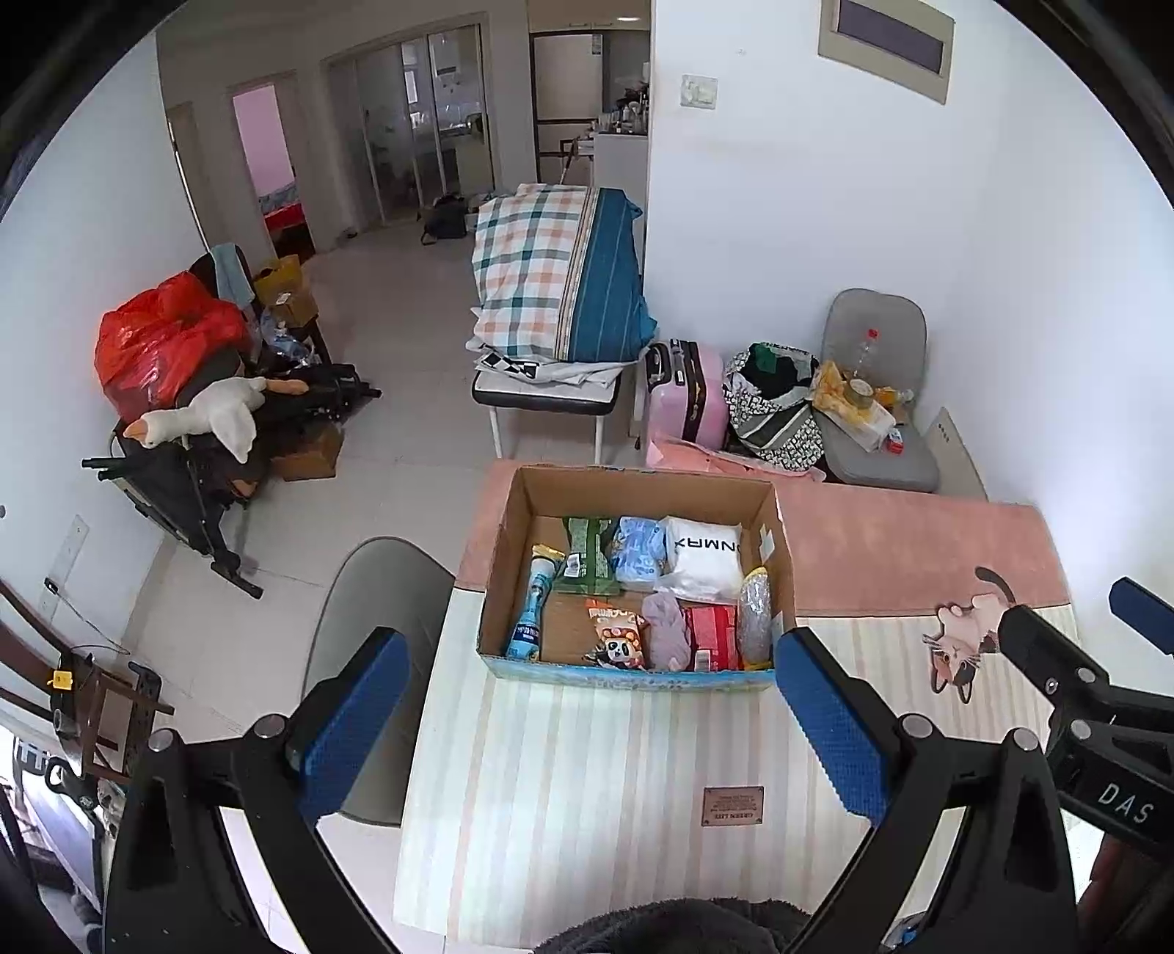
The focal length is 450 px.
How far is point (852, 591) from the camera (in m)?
0.565
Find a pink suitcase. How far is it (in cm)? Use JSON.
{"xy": [687, 395], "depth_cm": 116.5}
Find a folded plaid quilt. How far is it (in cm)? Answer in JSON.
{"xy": [558, 271], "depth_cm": 113.8}
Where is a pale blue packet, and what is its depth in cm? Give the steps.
Pixel: (639, 551)
Edge pixels: (635, 588), (641, 517)
Apparent size = √((641 - 635)² + (588 - 517)²) = 71 px
Physical size ≈ 9.6 cm
Distance from the camera = focal length × physical size / apparent size = 450 × 9.6 / 71 = 60.8 cm
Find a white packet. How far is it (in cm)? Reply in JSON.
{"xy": [709, 555], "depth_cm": 53.4}
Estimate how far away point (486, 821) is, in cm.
40.4
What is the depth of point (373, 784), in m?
0.414
